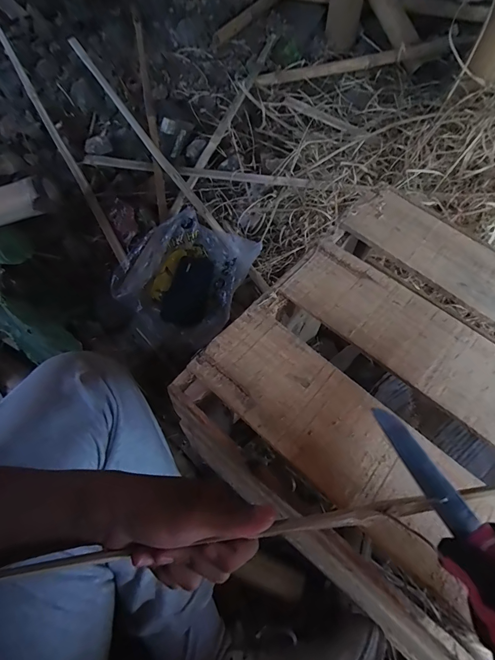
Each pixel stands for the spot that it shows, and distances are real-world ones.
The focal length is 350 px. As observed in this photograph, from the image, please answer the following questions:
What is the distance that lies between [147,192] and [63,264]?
0.271 m

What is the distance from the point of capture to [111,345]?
712mm

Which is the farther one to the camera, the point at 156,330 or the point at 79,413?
the point at 156,330

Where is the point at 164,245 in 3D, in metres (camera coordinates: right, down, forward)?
(-0.181, -0.186, 0.771)

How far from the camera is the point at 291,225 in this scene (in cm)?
84.3

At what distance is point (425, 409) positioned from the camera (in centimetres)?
52.1

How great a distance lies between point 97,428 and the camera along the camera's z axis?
16.82 inches

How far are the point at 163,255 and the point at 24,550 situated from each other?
1.909 ft

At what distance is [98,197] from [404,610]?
938mm

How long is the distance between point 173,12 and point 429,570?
57.09 inches

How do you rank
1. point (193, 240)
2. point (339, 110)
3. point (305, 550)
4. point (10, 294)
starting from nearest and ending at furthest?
point (305, 550) → point (10, 294) → point (193, 240) → point (339, 110)

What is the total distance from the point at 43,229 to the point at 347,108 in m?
0.856

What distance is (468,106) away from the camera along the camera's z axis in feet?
2.559

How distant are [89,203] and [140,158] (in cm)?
19.3

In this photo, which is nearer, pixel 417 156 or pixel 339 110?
pixel 417 156

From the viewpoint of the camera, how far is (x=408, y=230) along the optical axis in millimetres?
401

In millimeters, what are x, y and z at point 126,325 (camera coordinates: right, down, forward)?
(-252, -10, 735)

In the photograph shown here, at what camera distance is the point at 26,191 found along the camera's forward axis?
20.57 inches

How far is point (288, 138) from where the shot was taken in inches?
37.83

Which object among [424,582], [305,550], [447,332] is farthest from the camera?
[305,550]

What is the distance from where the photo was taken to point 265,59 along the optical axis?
102.9cm

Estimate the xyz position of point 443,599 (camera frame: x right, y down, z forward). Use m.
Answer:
(0.134, 0.185, 0.242)

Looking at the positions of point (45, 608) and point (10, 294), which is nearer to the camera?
point (45, 608)
